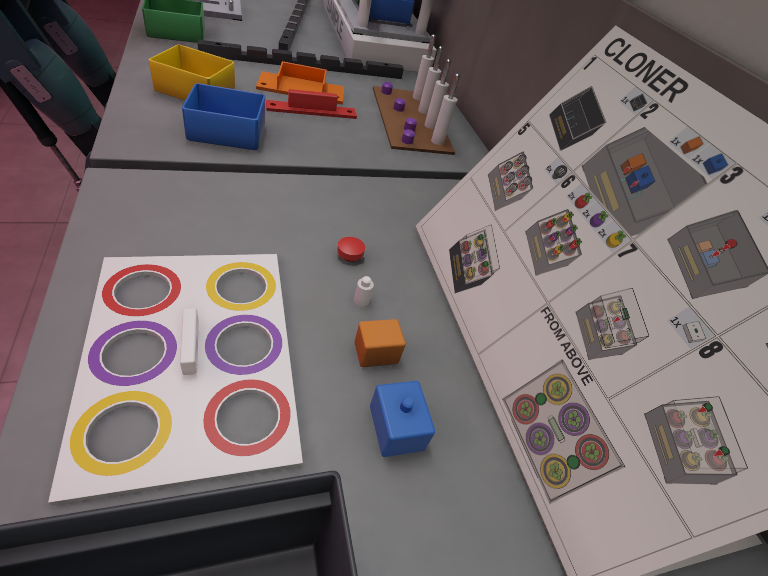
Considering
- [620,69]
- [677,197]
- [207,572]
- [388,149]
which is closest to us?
[207,572]

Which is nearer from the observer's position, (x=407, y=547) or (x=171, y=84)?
(x=407, y=547)

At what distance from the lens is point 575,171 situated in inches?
17.57

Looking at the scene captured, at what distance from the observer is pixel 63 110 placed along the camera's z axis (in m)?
1.044

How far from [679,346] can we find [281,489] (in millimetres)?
291

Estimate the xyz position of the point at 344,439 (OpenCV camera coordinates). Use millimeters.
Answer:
(-33, 128, 387)

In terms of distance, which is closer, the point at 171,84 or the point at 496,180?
the point at 496,180

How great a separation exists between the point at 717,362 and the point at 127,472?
422 mm

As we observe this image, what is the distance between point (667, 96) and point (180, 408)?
49.0cm

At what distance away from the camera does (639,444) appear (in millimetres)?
334

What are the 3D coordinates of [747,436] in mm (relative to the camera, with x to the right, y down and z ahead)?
(230, 94, 291)

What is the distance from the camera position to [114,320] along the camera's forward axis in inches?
16.39

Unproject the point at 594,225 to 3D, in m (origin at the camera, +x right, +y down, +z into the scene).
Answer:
(0.190, -0.056, 0.414)

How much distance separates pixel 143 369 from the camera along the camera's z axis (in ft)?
1.298

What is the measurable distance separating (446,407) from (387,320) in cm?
9.8

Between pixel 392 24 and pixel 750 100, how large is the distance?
30.13 inches

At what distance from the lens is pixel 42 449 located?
337 millimetres

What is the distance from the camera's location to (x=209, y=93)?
2.216ft

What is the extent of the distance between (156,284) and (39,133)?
0.952 meters

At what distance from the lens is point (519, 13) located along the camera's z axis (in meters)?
0.707

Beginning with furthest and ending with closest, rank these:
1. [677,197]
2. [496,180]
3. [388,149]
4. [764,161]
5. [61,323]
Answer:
[388,149]
[496,180]
[61,323]
[677,197]
[764,161]

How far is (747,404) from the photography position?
0.970ft
